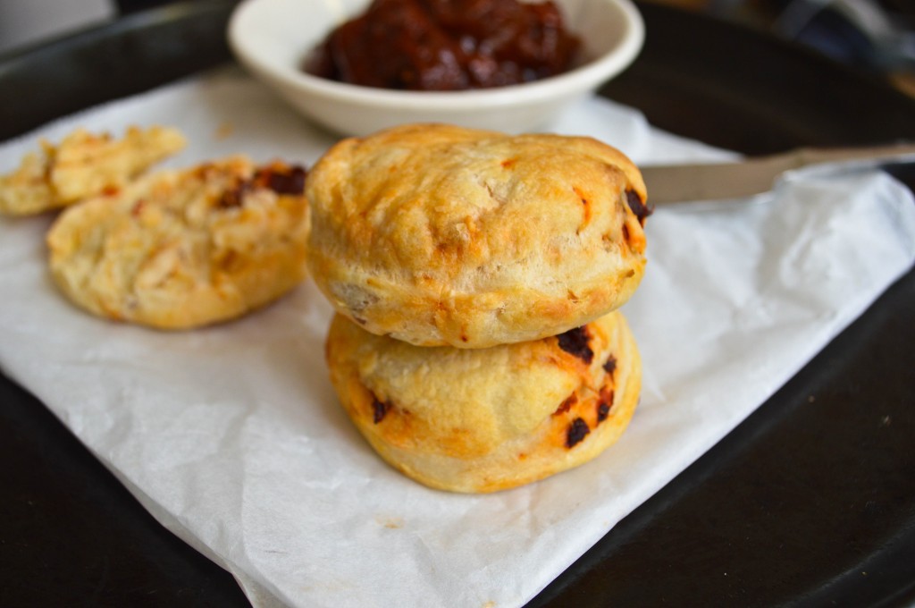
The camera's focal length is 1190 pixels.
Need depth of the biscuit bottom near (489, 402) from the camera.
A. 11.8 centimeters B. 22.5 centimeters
B.
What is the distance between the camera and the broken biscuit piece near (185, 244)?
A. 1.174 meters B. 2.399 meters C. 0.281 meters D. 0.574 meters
C.
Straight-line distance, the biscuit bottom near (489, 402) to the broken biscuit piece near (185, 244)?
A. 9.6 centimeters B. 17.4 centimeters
A.
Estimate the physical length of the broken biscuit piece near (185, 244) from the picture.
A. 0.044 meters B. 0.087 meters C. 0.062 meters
C.
